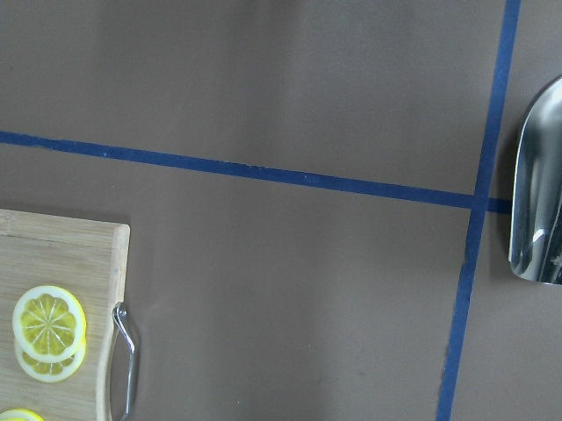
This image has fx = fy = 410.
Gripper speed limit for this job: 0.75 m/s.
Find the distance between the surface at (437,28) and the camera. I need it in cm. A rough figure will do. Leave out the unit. 29
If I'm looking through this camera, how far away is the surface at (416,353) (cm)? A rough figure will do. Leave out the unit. 29
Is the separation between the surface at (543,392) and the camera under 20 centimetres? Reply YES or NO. NO
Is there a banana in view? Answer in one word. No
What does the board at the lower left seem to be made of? It seems to be made of light-coloured wood.
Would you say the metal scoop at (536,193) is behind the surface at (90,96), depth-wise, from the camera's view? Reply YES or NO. NO
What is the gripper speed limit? The gripper speed limit is 0.75 m/s.
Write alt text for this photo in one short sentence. A grey surface crossed by blue lines, with lemon slices on a board at left and a shiny metal object at right.
